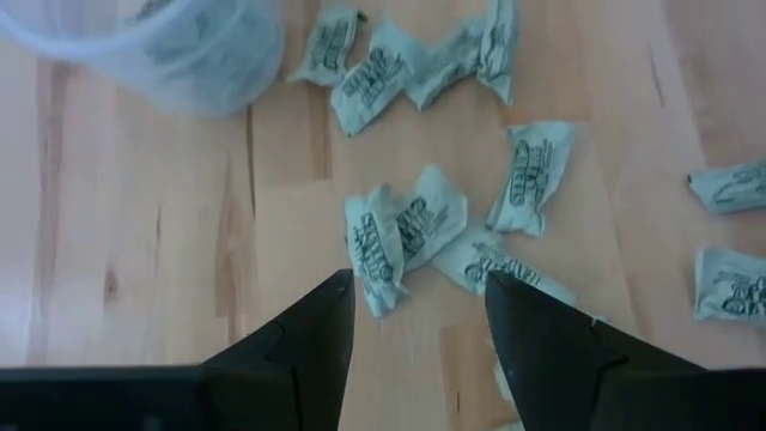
<question>If the arm is centered on the green-and-white sachet located at x=543, y=139 and needs to be centered on the green packet located at x=730, y=187, does it move left or right in the camera view?</question>
<answer>right</answer>
<question>Copying the photo's arrangement of the green packet located at x=730, y=187 and the green-and-white sachet located at x=543, y=139 onto a shelf, which side would the green-and-white sachet located at x=543, y=139 occupy, right or left?</question>
<answer>left</answer>
